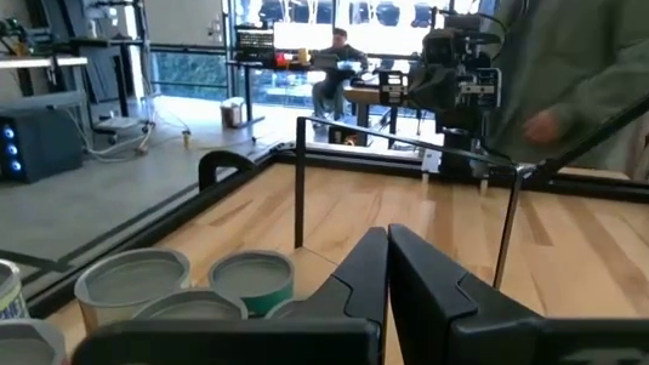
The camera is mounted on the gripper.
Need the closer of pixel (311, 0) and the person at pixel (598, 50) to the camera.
the person at pixel (598, 50)

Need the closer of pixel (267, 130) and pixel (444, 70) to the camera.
pixel (444, 70)

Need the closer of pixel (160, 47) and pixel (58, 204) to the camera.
pixel (58, 204)

